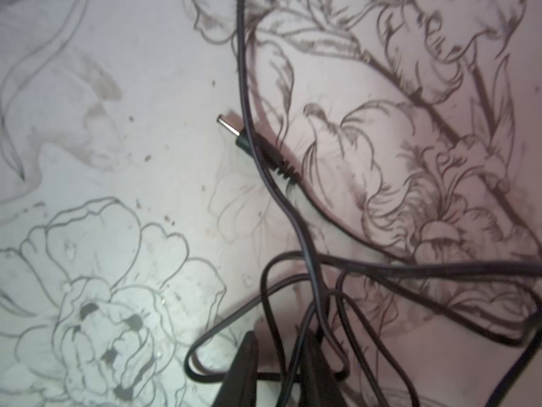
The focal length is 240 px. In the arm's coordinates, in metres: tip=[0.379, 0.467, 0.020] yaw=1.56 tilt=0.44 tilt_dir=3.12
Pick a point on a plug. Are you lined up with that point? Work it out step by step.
Plug: pixel (234, 129)
Going straight down, the gripper lands at: (274, 340)
Offset right in the image ≈ -0.015 m
Offset up in the image ≈ 0.078 m
Image right, in the arm's axes = (cos(yaw), sin(yaw)) = (cos(1.56), sin(1.56)) = (0.011, 1.000)
Image up, in the arm's axes = (-sin(yaw), cos(yaw)) = (-1.000, 0.011)
Move = offset right · image right + offset up · image up = -0.015 · (0.011, 1.000) + 0.078 · (-1.000, 0.011) = (-0.078, -0.014) m
Target = tip + move = (0.379, 0.467) + (-0.078, -0.014) = (0.301, 0.453) m
Distance to move = √((-0.078)² + (-0.014)²) = 0.079 m
Lined up (within 0.02 m)? 0.079 ≥ 0.02, so no
